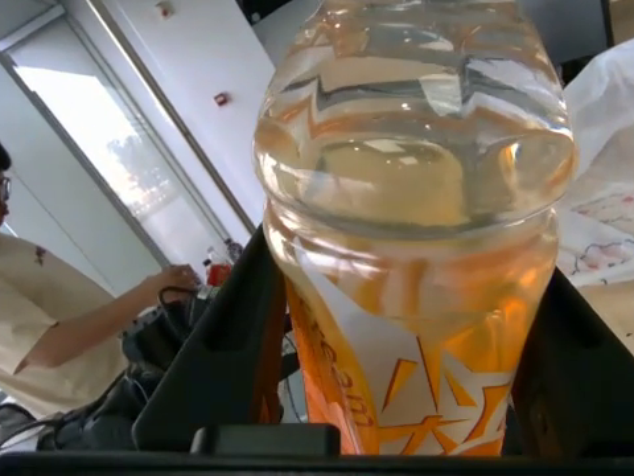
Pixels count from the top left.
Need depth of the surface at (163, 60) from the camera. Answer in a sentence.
From where the picture was taken, the surface at (163, 60) is about 3559 millimetres away.

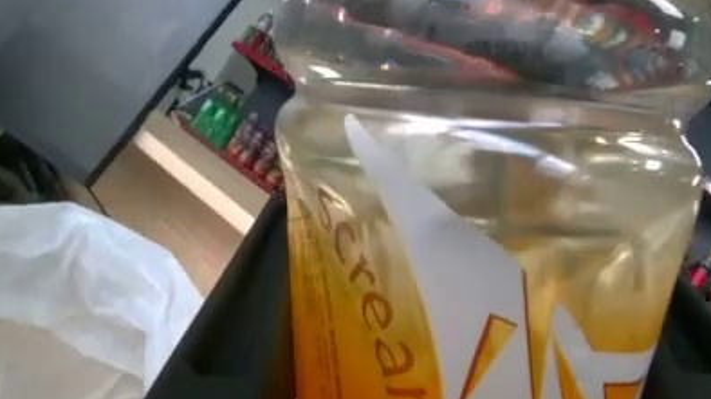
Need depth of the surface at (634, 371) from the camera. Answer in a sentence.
From where the picture was taken, the surface at (634, 371) is about 76 millimetres away.

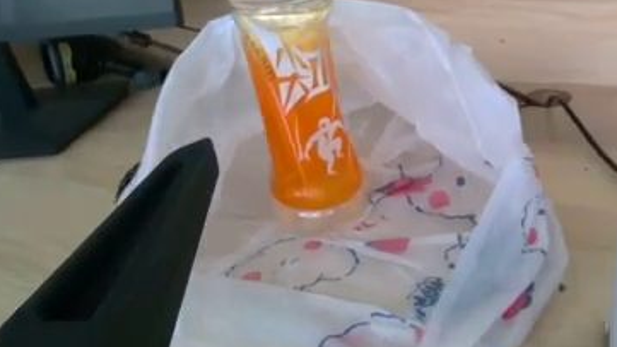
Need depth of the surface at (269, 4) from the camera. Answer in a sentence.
From where the picture was taken, the surface at (269, 4) is about 350 millimetres away.

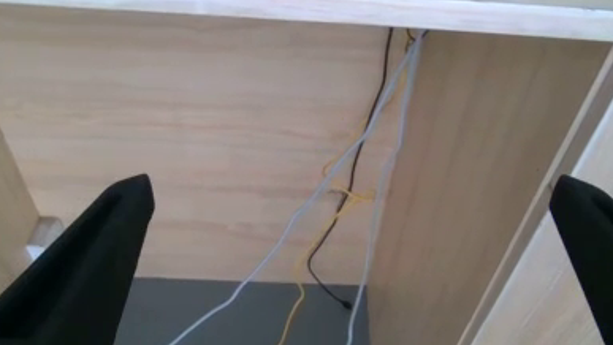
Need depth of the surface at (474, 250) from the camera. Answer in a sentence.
From where the picture was taken, the surface at (474, 250) is about 556 millimetres away.

